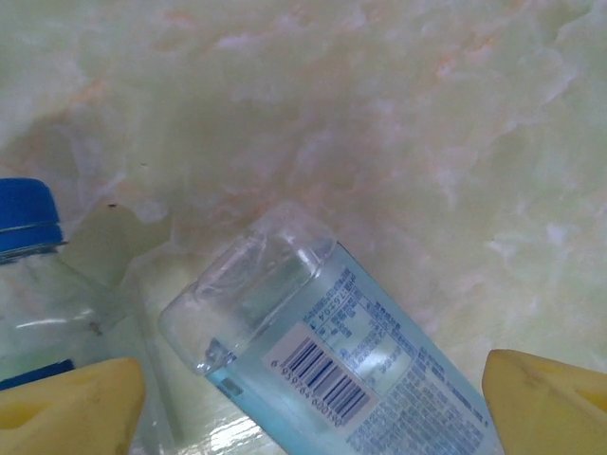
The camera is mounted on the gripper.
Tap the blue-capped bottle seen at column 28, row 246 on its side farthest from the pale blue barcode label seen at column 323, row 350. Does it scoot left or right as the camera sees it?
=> Right
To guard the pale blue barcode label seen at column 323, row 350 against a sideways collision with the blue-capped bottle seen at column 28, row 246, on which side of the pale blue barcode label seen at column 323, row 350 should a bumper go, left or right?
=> Left
